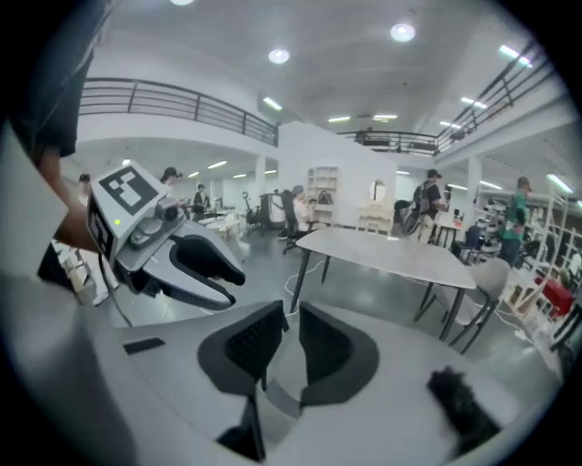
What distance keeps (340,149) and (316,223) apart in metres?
2.796

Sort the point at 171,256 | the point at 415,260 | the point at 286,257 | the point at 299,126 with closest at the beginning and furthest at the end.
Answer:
the point at 171,256 → the point at 415,260 → the point at 286,257 → the point at 299,126

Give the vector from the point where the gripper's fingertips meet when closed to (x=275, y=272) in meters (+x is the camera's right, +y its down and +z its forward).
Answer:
(-0.240, 0.529, 1.844)

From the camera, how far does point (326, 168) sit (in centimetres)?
390.9

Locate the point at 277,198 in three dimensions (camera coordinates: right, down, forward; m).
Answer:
(-0.446, -1.017, 3.964)

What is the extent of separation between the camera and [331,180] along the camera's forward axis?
12.926 feet

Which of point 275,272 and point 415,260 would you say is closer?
point 415,260

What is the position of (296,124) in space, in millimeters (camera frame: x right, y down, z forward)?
(139, -3699, 3910)

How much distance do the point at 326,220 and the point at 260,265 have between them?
2796mm

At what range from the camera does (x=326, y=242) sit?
1009mm

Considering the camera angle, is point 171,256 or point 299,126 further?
point 299,126

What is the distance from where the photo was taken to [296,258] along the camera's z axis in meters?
2.365

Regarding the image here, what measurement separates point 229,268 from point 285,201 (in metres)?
2.131

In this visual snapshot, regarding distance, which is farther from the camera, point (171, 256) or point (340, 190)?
point (340, 190)

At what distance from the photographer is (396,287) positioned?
148.9cm

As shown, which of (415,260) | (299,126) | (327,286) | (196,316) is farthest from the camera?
(299,126)

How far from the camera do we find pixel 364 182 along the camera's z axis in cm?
355.3

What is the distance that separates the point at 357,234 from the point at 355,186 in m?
3.117

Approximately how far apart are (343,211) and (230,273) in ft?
13.973

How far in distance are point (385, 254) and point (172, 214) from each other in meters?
1.005

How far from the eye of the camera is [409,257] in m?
0.724

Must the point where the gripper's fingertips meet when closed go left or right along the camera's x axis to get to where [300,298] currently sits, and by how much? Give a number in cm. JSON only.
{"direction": "right", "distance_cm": 9.5}

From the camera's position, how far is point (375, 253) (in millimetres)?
804

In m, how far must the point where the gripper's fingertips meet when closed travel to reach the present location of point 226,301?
0.065

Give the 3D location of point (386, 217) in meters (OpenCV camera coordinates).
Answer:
(2.583, -0.414, 3.299)

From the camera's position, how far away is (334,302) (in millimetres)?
1372

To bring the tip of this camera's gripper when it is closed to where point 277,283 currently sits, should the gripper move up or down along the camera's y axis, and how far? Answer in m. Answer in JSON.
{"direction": "down", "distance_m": 0.605}
